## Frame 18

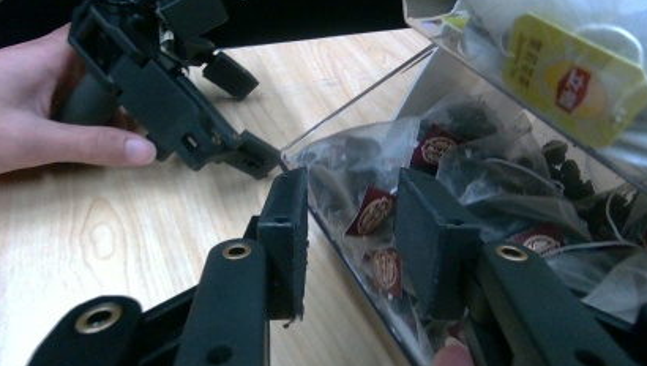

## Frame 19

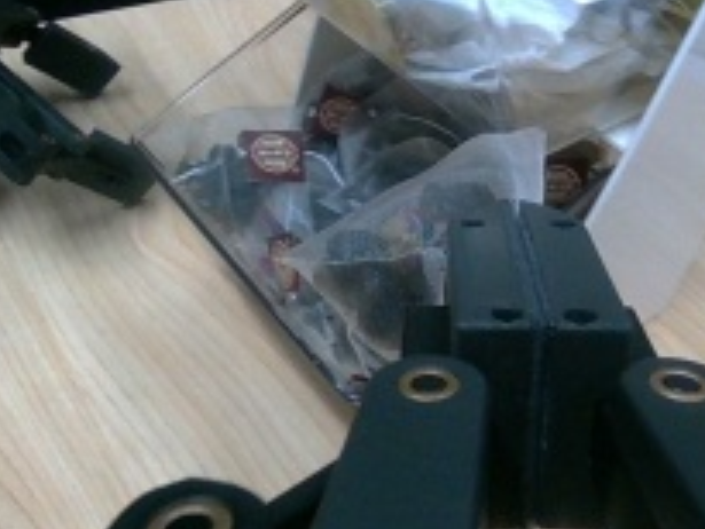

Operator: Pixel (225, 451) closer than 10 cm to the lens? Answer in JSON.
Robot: {"value": false}
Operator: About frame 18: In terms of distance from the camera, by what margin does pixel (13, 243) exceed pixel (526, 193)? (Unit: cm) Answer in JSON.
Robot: {"value_cm": 5.6}
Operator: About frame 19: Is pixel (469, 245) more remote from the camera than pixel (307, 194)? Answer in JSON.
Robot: {"value": false}
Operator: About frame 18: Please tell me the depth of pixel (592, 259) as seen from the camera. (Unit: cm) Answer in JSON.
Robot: {"value_cm": 11.1}
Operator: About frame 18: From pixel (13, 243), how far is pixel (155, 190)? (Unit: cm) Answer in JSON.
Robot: {"value_cm": 7.6}
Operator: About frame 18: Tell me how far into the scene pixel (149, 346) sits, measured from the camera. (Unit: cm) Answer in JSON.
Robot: {"value_cm": 6.1}
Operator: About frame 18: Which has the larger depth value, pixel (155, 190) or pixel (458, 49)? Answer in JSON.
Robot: {"value": "pixel (155, 190)"}
